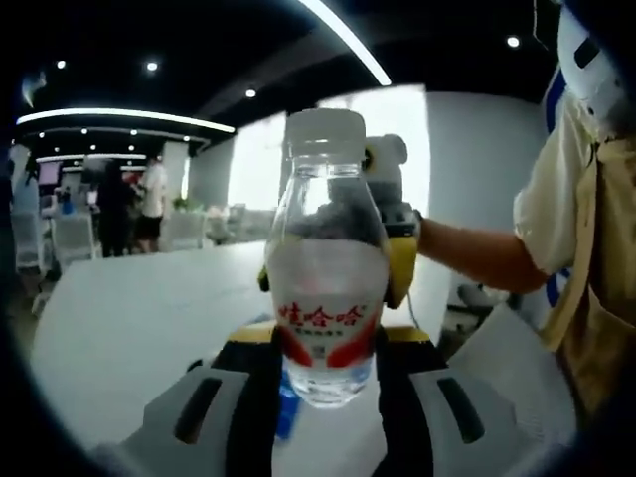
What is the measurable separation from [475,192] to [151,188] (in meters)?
3.647

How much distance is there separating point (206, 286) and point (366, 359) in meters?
0.642

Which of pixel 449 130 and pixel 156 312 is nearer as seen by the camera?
pixel 156 312

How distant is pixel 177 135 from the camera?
3800 mm

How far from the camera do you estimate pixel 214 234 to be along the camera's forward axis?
2.856 m

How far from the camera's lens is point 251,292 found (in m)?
0.601

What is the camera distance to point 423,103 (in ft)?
6.652

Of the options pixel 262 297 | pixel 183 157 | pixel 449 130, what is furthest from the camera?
pixel 183 157

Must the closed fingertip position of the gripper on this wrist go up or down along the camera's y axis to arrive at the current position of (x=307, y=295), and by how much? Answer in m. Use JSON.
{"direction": "up", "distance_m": 0.026}

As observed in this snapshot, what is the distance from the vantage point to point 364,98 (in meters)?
2.433

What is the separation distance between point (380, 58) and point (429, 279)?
2515 millimetres

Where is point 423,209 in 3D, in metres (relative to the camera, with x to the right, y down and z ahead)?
(1.091, -0.272, 2.177)

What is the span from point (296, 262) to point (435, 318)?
1.863 ft

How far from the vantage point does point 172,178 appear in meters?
4.235

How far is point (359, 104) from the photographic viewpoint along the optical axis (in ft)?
8.153

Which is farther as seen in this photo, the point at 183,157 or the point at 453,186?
the point at 183,157

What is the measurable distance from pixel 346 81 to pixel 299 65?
2.492 feet

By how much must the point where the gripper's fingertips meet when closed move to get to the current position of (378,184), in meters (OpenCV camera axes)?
(0.050, -0.095, 0.060)

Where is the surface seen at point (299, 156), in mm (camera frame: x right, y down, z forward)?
(-10, -29, 76)

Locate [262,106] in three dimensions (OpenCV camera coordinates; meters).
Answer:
(-1.197, -2.390, 3.346)

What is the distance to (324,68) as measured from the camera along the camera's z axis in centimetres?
224.0

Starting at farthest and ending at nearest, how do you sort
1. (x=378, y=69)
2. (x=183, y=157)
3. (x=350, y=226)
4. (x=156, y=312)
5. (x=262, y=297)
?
(x=183, y=157), (x=378, y=69), (x=262, y=297), (x=156, y=312), (x=350, y=226)

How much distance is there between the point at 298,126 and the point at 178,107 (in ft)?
15.092

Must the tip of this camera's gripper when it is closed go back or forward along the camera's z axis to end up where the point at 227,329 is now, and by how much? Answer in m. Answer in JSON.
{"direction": "forward", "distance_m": 0.265}

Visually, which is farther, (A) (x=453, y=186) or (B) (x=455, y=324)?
(A) (x=453, y=186)

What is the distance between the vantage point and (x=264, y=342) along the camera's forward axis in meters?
0.085

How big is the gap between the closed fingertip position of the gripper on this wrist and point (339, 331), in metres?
0.041
